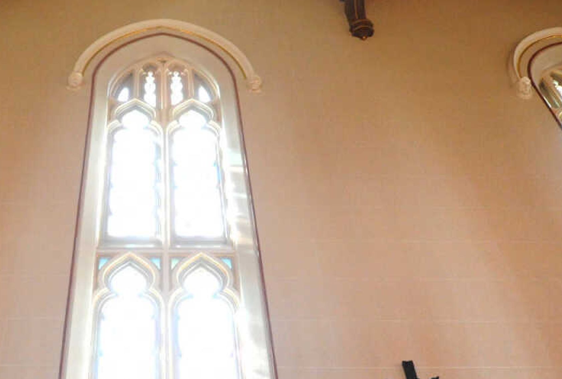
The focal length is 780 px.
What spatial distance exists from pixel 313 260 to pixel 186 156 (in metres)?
1.66

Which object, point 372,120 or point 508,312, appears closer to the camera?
point 508,312

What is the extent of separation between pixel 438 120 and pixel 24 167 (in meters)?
3.69

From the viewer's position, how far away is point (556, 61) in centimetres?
861

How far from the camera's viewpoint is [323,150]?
684 cm

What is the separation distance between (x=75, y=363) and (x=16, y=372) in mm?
377

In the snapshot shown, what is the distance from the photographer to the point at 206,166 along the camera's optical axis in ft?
22.2

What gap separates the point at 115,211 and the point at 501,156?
3.34 meters

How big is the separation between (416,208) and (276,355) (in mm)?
1942

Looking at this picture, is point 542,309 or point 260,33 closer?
point 542,309

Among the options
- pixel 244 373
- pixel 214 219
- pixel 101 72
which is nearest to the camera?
pixel 244 373

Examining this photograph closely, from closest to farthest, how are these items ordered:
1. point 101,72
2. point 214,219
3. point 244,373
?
point 244,373 < point 214,219 < point 101,72

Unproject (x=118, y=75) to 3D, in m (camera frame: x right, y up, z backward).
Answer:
(-1.56, 1.10, -7.47)

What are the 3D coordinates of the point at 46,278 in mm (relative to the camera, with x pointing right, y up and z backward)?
(-1654, -629, -5325)

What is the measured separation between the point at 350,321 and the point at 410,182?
1.66m

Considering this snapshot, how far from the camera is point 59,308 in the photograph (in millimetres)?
5130

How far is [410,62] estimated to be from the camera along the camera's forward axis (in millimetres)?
8069

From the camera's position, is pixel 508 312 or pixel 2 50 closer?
pixel 508 312

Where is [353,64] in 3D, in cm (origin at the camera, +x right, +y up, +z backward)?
(68, 121, -794)

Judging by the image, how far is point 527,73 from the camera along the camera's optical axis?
323 inches

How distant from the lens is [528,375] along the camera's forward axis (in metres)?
5.33

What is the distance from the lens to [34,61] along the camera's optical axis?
741 cm

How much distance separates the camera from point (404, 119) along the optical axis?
288 inches
